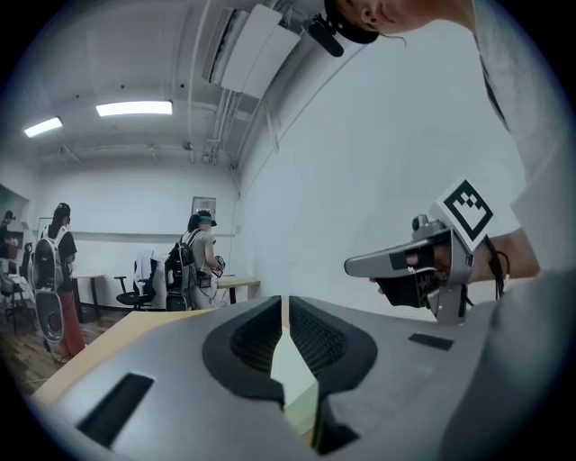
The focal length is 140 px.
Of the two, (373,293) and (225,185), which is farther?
(225,185)

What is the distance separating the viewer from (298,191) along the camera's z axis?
3.179 feet

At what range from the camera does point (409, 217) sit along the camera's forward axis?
382mm

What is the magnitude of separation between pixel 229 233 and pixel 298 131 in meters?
2.298

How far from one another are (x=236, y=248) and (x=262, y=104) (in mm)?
2574

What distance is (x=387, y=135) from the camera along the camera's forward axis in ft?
1.382

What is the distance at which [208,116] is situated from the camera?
1.731 meters

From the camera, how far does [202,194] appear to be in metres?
2.483

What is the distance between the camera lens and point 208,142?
87.07 inches

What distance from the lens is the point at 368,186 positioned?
0.518 metres

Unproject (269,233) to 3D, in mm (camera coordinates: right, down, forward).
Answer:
(-175, 39, 1391)

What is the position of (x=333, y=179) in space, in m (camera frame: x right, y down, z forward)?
(0.252, -0.271, 0.687)

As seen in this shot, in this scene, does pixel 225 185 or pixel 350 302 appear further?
pixel 225 185

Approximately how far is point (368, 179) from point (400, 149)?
17.8 centimetres

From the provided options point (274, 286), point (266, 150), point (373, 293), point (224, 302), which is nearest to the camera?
point (373, 293)

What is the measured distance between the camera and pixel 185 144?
70.21 inches

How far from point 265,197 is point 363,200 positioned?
3.879 feet
